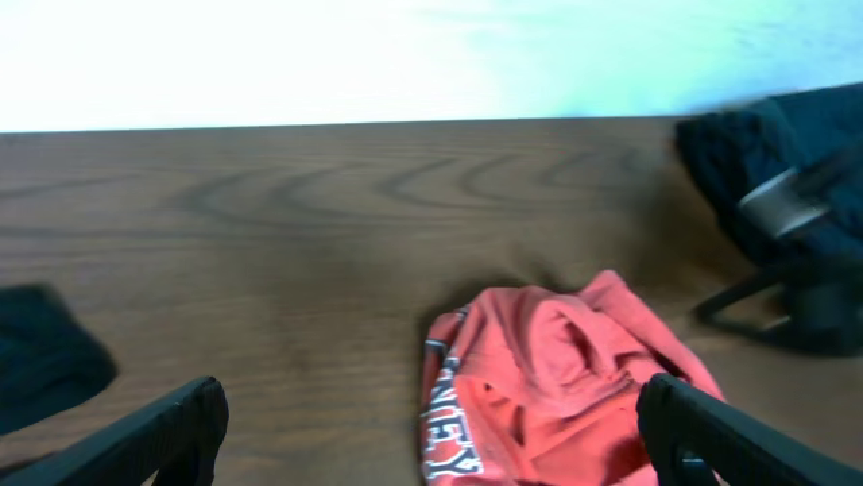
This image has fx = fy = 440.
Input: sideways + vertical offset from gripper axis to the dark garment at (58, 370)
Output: 0.269 m left / 0.146 m down
